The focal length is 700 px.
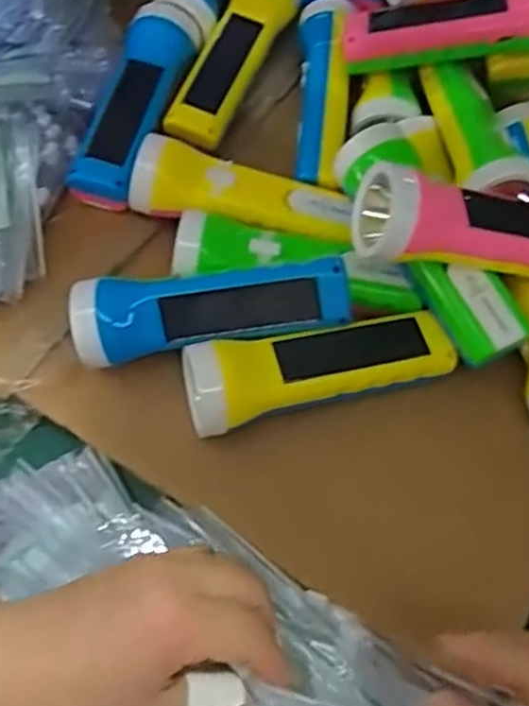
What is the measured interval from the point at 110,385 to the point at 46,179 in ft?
0.496

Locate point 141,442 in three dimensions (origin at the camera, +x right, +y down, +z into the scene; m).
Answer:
(-0.077, 0.056, 0.447)

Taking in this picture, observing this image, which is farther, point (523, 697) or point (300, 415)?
point (300, 415)

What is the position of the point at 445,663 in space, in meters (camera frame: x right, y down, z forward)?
(0.070, 0.120, 0.279)

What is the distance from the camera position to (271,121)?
55.0 centimetres

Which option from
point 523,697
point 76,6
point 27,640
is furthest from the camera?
point 76,6

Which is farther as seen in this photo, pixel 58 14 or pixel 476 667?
pixel 58 14

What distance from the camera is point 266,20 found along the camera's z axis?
1.708 feet

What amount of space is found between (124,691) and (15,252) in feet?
0.934

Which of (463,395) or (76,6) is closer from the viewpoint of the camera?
(463,395)

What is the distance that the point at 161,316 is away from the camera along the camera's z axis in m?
0.419

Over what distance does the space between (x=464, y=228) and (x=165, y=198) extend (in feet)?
0.652

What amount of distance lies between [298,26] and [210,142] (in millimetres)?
123

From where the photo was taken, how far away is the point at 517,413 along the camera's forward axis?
432 millimetres

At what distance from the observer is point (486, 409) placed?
0.432 metres

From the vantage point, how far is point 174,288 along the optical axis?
0.417 meters

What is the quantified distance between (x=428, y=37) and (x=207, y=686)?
1.363 feet

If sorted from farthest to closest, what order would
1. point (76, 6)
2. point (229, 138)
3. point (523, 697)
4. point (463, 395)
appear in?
point (229, 138) → point (76, 6) → point (463, 395) → point (523, 697)

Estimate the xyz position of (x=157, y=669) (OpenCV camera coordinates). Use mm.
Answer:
(-43, 126, 291)

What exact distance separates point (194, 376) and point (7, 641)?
162mm

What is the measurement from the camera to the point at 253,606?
0.328m

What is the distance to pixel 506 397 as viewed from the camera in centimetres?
43.2

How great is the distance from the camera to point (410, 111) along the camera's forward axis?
0.481 meters
